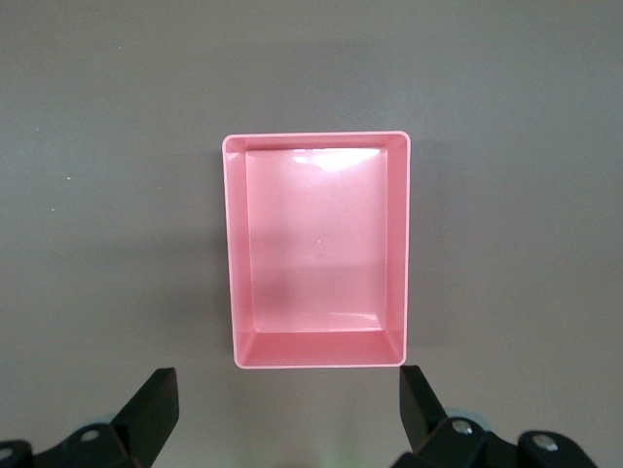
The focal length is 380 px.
- Wrist camera up/down from the tool axis toward the pink bin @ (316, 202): up
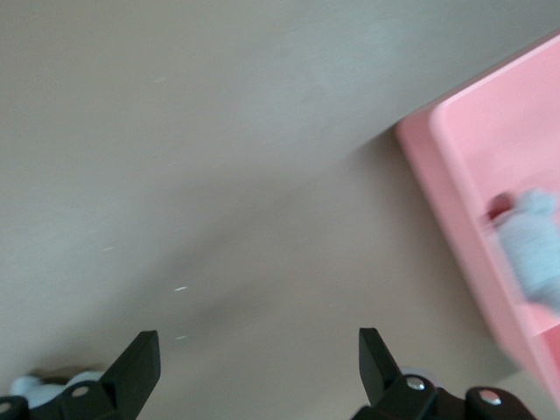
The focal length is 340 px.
- Wrist camera up/down from the tool axis toward the light-blue plush toy @ (528, 229): up
